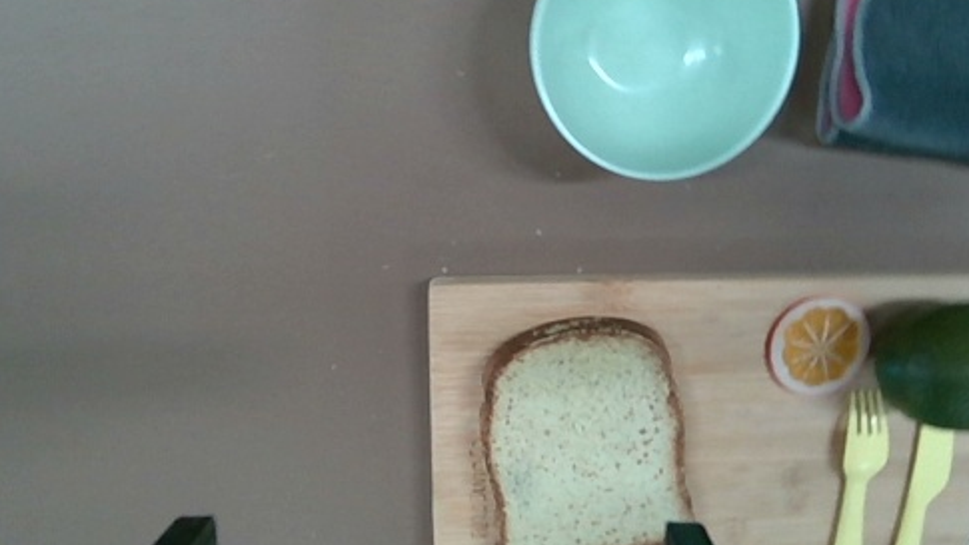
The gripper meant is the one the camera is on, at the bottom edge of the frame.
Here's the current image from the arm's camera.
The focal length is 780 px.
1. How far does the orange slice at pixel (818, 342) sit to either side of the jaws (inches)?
right by 7
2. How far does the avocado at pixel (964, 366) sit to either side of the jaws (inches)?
right by 9
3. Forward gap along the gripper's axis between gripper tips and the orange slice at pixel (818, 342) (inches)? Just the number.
10
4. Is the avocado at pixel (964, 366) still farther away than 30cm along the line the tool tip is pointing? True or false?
false
